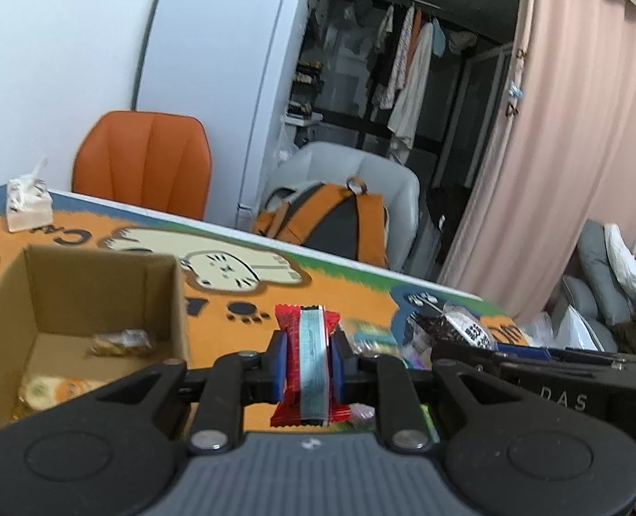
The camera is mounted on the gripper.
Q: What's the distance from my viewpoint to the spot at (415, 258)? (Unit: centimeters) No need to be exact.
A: 195 cm.
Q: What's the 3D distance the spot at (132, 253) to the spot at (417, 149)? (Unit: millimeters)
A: 3288 mm.
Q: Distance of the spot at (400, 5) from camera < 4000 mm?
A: Yep.
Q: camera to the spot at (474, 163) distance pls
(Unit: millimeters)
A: 2436 mm.
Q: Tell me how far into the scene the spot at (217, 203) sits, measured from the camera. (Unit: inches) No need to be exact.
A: 48 in.
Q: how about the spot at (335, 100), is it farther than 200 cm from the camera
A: Yep.
